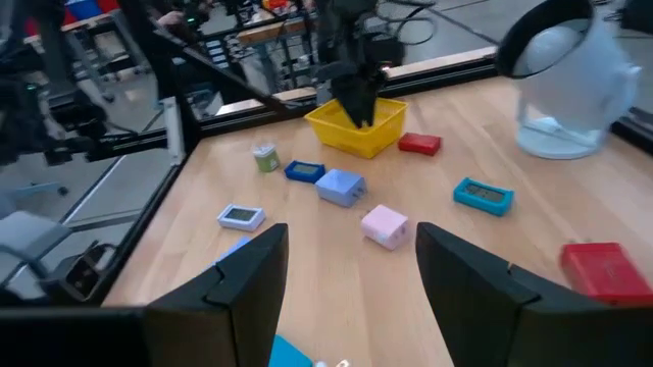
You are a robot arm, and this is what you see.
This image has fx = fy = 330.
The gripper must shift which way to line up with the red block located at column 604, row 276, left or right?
right
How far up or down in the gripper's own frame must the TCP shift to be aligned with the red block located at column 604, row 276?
down 119 millimetres
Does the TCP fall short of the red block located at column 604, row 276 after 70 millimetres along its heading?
yes
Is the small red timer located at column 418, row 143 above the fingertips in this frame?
yes
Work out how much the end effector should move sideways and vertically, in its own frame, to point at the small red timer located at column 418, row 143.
right 138 millimetres, down 72 millimetres
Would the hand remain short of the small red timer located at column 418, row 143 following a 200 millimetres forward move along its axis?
yes
